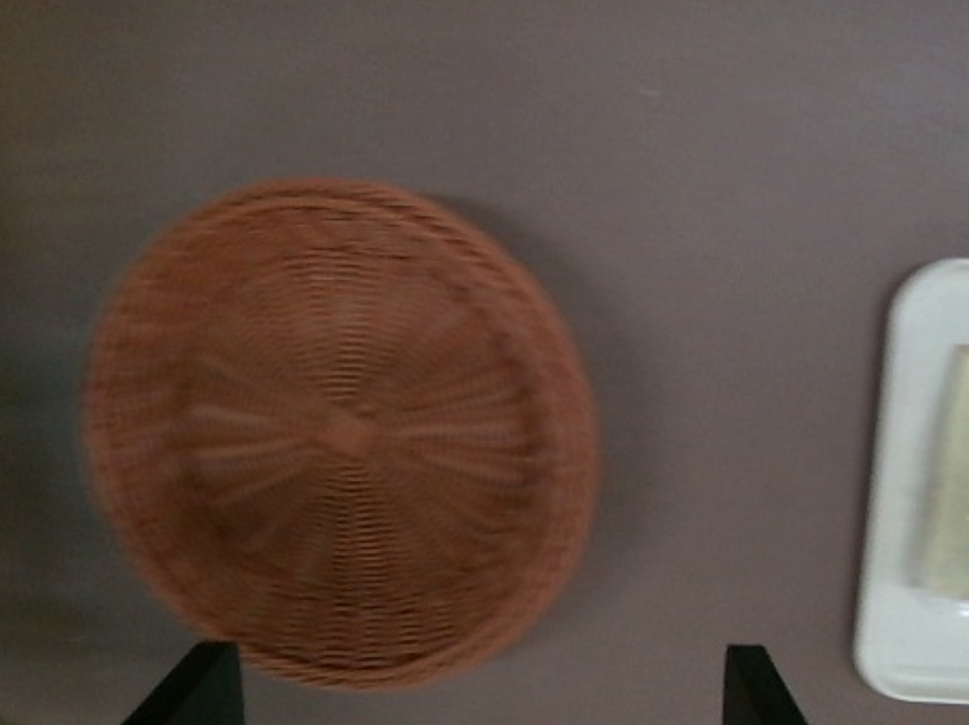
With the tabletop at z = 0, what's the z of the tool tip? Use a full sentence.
To bring its tips level with the tabletop, the hand must descend 12.8 inches.

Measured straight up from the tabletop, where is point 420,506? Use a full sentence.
Measured up from the tabletop, point 420,506 is at 0.6 inches.

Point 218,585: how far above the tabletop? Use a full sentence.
Point 218,585 is 1.3 inches above the tabletop.

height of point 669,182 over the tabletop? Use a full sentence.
Point 669,182 is 0.0 inches above the tabletop.

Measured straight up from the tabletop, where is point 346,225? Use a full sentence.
Relative to the tabletop, the height of point 346,225 is 1.4 inches.

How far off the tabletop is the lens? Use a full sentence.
The camera is 18.6 inches above the tabletop.

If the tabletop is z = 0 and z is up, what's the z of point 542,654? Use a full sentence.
Point 542,654 is 0.0 inches above the tabletop.

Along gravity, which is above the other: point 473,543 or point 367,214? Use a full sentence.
The one that's higher is point 367,214.

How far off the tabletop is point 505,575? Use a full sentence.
Point 505,575 is 1.3 inches above the tabletop.

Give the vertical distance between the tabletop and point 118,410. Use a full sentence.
Measured up from the tabletop, point 118,410 is at 1.6 inches.

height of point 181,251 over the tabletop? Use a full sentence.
Point 181,251 is 1.8 inches above the tabletop.

